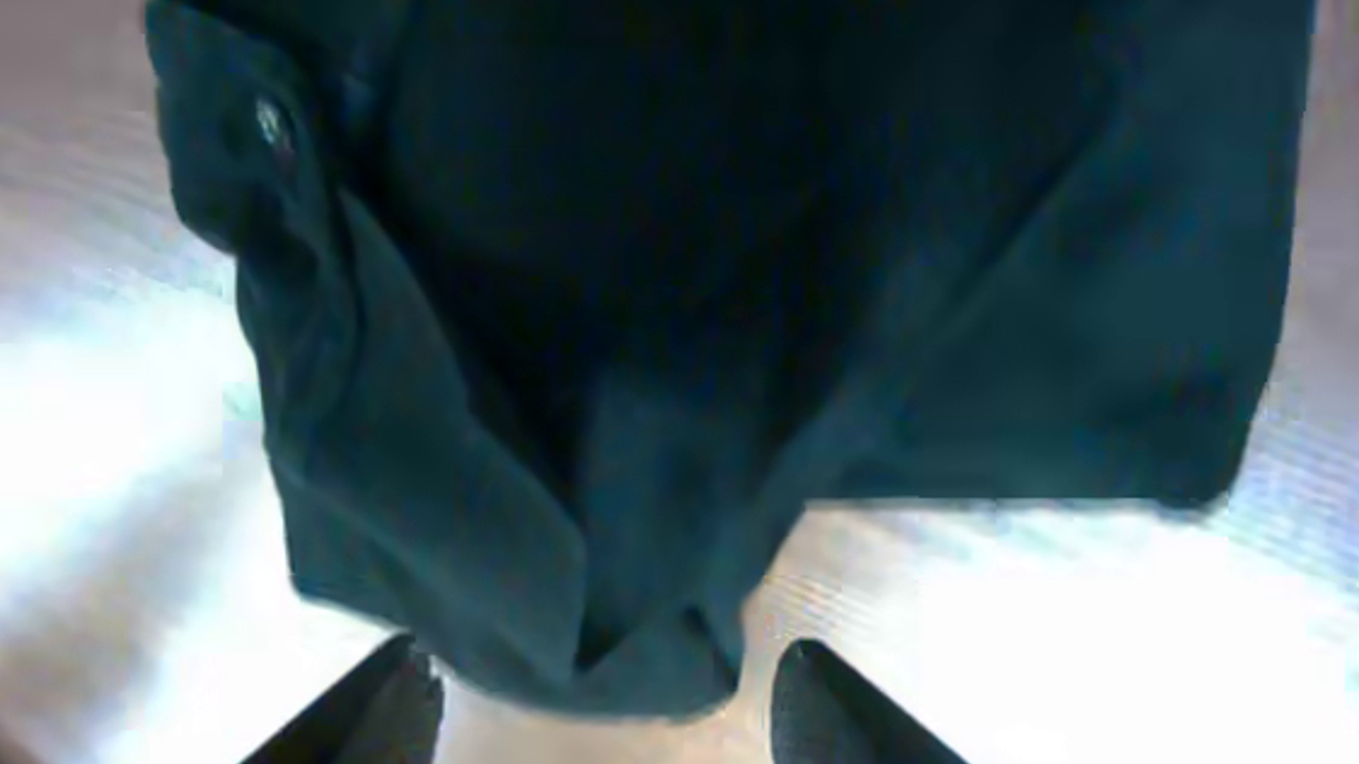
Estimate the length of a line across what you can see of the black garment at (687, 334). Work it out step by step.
True size ≈ 22.0 cm
Opposite edges: (247, 334), (1277, 334)
Apparent size = 1277 - 247 = 1030 px
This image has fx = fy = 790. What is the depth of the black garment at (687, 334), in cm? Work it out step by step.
Depth = focal length * true size / apparent size = 790 * 22.0 / 1030 = 16.9 cm
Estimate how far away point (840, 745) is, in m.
0.071
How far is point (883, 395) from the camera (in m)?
0.162
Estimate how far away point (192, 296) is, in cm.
24.8
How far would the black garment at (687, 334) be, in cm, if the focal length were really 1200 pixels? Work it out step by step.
Depth = focal length * true size / apparent size = 1200 * 22.0 / 1030 = 25.6 cm
